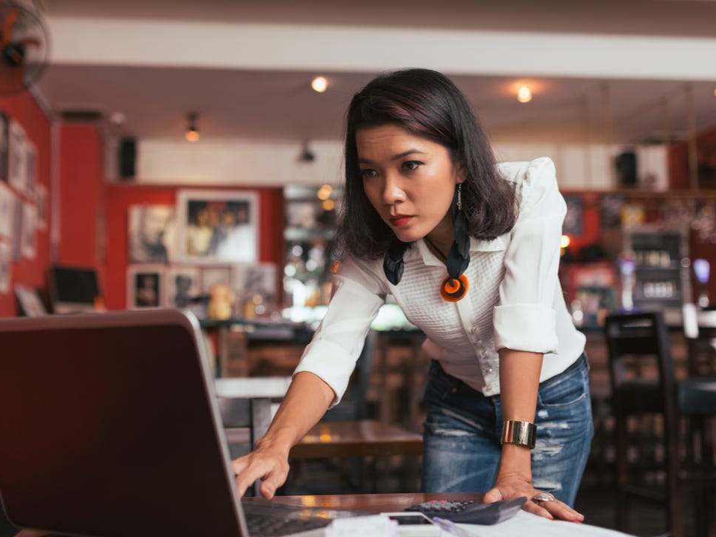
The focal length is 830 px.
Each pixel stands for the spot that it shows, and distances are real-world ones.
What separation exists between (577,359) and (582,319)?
475cm

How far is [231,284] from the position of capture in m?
8.84

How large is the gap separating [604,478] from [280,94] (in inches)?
152

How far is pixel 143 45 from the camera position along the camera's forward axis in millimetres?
5844

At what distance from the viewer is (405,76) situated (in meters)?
1.21

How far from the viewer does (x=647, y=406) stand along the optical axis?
127 inches

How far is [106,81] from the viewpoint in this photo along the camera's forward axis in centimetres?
626

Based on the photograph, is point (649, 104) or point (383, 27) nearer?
point (383, 27)

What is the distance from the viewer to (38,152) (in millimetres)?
6347

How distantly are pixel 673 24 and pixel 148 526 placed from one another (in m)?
6.42

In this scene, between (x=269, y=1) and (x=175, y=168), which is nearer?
(x=269, y=1)

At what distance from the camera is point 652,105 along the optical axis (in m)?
7.26

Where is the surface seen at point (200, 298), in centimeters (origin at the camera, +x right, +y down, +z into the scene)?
(-111, 21, 582)

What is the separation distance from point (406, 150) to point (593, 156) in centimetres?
818

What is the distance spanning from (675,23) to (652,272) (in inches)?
124

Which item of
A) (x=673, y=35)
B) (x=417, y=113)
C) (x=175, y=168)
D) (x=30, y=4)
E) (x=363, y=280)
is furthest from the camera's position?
(x=175, y=168)

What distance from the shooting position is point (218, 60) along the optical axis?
5940 mm

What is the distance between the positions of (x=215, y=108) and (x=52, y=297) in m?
2.14

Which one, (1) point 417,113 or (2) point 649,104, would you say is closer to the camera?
(1) point 417,113

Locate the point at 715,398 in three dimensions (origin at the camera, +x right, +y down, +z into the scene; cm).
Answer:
(135, 49, 315)

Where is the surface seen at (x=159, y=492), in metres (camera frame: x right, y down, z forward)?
(-0.17, 0.19, 0.71)

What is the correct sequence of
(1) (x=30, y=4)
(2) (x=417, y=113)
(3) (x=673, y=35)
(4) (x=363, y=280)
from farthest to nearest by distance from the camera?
(3) (x=673, y=35) > (1) (x=30, y=4) > (4) (x=363, y=280) > (2) (x=417, y=113)

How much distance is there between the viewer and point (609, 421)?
5677 mm
